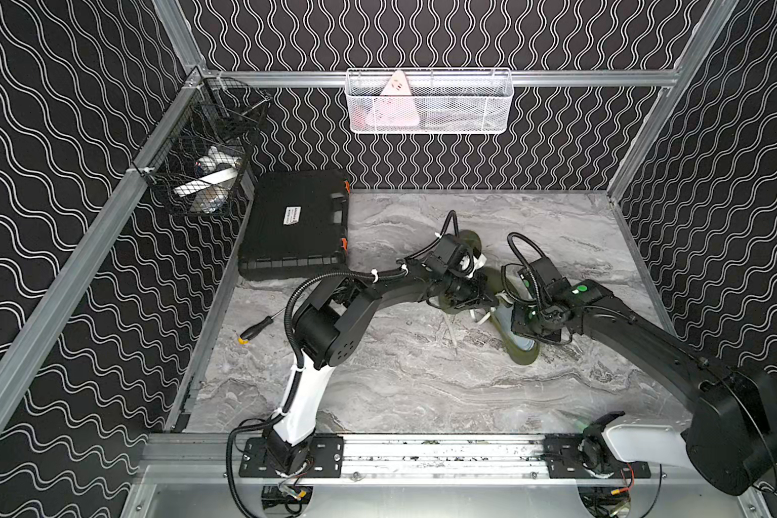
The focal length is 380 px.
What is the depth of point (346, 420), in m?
0.81
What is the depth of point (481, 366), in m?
0.88
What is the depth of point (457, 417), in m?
0.81
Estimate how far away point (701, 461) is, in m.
0.45
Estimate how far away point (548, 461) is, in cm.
75.3
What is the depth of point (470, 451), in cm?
77.3
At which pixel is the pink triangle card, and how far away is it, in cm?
(392, 108), 88.4 cm
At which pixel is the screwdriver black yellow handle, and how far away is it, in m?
(244, 339), 0.903 m
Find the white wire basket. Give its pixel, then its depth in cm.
(371, 111), 89.7 cm
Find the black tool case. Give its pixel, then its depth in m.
(298, 224), 1.059 m
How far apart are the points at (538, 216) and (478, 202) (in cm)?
18.9
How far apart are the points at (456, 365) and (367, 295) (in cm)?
42.9
